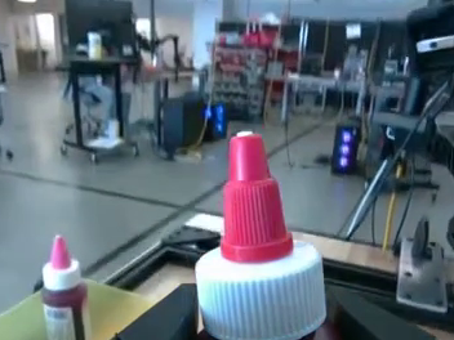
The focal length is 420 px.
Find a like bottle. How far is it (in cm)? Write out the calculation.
Pixel: (61, 304)
Edge pixels: (43, 303), (84, 303)
Span in the image = 84 - 43 = 41 px
Physical span ~ 3.1 cm
Distance from the camera = focal length * physical span / span in the image = 420 * 3.1 / 41 = 31.8 cm
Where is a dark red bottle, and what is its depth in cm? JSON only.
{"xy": [254, 291], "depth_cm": 7.7}
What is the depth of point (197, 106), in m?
4.477
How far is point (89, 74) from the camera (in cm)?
386.5
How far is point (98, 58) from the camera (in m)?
3.620
